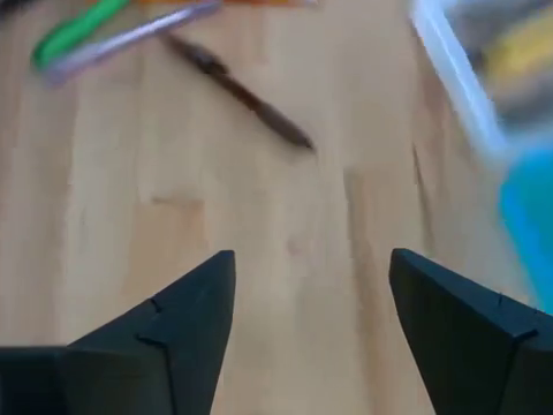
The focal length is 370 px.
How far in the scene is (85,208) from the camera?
230 mm

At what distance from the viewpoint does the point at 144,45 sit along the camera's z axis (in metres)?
0.257

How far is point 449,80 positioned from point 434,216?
8.2cm

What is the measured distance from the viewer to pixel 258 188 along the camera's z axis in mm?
223

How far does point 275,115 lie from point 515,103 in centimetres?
14.3

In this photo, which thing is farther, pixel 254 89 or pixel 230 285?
pixel 254 89

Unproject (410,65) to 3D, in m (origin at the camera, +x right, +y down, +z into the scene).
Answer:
(0.086, -0.091, 0.236)

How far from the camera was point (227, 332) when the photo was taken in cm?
9.4

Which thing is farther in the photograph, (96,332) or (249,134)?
(249,134)

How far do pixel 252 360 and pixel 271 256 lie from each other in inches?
2.20

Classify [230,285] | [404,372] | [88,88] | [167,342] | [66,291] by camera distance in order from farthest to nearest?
[88,88], [66,291], [404,372], [230,285], [167,342]

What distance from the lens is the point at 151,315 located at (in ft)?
0.219

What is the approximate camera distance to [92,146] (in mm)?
240

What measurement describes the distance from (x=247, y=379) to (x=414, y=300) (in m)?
0.134

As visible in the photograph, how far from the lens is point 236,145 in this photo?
232mm

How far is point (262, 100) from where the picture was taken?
23.7 cm

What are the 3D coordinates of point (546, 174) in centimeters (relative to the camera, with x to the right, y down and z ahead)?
(14.9, -1.8, 19.9)
